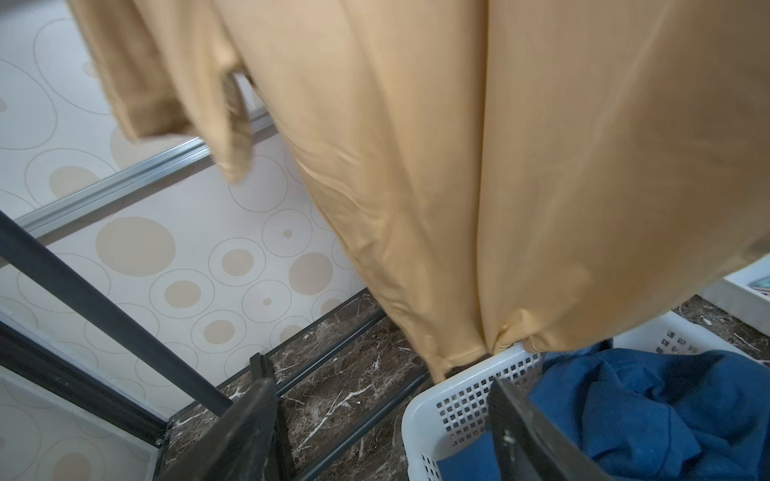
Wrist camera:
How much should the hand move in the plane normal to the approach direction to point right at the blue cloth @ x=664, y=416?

Go 22 centimeters to the right and 13 centimeters down.

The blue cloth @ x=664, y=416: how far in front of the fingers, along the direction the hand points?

Around 7 centimeters forward.

